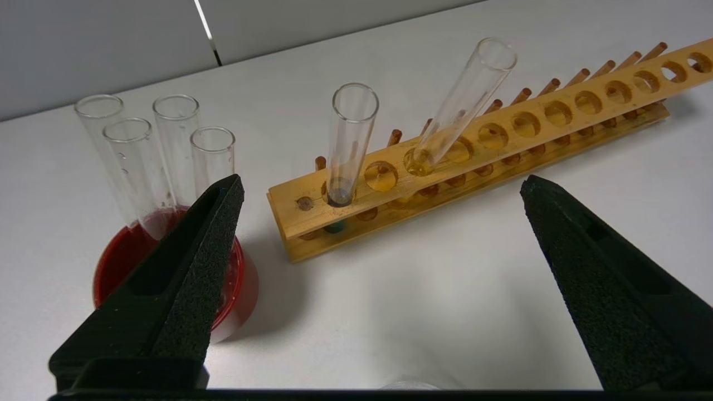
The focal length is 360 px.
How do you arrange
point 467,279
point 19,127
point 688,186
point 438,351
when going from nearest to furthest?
point 438,351, point 467,279, point 19,127, point 688,186

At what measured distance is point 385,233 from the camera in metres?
0.313

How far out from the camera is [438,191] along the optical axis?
0.317 m

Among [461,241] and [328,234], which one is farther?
[461,241]

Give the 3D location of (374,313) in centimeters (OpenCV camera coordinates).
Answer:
(1.7, 9.3, 28.8)

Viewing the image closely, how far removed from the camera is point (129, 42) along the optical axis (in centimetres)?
30.5

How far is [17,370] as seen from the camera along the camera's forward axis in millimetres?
256

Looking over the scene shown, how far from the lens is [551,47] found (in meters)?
0.406

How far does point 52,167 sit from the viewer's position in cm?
31.4

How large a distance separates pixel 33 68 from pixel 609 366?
41.4 centimetres

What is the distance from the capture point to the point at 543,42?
0.408 metres

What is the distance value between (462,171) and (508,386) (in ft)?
0.567

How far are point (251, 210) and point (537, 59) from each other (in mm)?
348

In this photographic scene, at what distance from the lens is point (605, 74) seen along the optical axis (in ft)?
0.937

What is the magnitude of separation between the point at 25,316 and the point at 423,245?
1.034 ft

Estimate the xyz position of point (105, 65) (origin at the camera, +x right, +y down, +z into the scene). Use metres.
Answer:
(-0.221, -0.118, 0.317)

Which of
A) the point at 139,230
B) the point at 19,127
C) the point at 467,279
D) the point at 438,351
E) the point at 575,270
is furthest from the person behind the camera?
the point at 19,127

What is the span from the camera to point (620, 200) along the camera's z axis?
343 millimetres

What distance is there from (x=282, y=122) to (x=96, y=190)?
6.77 inches

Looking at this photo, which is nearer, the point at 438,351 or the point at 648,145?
the point at 438,351

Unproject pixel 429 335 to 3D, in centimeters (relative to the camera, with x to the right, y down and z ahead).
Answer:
(6.1, 11.0, 28.5)

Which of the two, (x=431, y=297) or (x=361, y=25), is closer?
(x=431, y=297)
